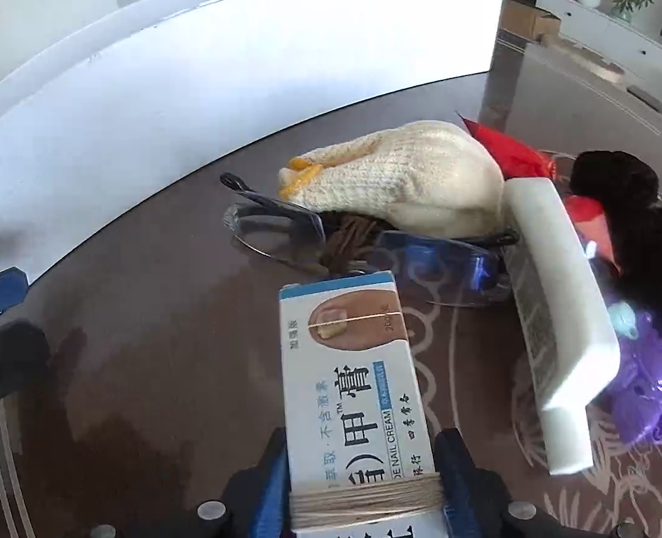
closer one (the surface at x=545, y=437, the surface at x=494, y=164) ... The surface at x=545, y=437.
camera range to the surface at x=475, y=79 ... 32 centimeters.
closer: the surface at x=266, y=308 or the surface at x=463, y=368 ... The surface at x=463, y=368.
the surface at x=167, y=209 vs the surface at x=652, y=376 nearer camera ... The surface at x=652, y=376.
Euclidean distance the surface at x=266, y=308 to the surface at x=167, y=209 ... 11 centimeters.
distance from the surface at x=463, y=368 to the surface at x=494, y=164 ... 11 centimeters.
